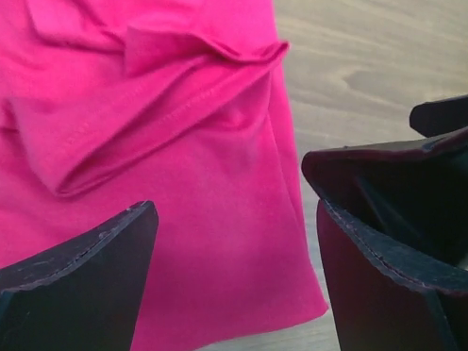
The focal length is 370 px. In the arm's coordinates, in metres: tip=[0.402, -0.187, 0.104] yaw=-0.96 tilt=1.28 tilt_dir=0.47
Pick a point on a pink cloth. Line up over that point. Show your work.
Pink cloth: at (117, 78)
Where the gripper would land: (185, 238)
Offset right in the image ≈ -0.049 m
Offset up in the image ≈ 0.092 m
Image right, in the arm's axes = (cos(yaw), sin(yaw)) = (cos(-0.96), sin(-0.96)) = (0.574, -0.819)
Image up, in the arm's axes = (-sin(yaw), cos(yaw)) = (0.819, 0.574)
Move = offset right · image right + offset up · image up = -0.049 · (0.574, -0.819) + 0.092 · (0.819, 0.574) = (0.047, 0.093) m
Goal = tip + move = (0.402, -0.187) + (0.047, 0.093) = (0.449, -0.094) m
Length of the move = √(0.047² + 0.093²) = 0.104 m
Lined up before moving (within 0.02 m)? 0.104 ≥ 0.02, so no
